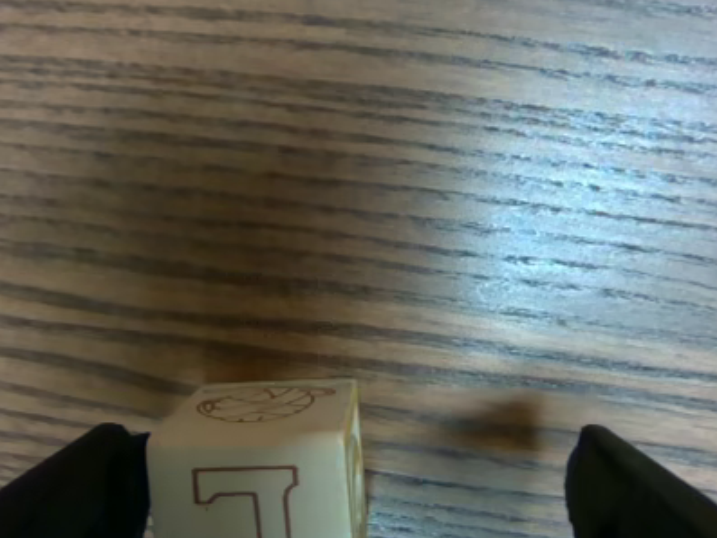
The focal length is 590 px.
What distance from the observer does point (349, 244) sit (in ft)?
0.368

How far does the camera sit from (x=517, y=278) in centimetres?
11.0

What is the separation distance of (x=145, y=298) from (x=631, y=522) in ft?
0.298

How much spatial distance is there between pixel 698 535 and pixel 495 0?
8.9 cm

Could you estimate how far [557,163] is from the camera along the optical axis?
10.8 cm

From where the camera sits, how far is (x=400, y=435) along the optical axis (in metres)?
0.115

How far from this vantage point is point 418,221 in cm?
11.1

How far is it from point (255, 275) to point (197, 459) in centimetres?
3.9

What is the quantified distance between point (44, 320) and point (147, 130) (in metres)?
0.045

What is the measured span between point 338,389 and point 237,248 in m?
0.033

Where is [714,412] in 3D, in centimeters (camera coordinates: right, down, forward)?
(6.5, 2.6, 11.0)

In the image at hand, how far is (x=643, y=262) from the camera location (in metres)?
0.108

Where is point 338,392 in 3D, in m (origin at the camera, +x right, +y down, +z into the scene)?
(-0.004, 0.022, 0.107)

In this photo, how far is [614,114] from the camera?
0.106m

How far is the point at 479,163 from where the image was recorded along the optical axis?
10.9cm

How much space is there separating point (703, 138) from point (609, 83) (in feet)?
0.063

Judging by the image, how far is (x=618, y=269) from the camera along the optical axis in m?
0.109

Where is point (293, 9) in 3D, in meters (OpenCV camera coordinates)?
(-0.012, -0.049, 0.109)
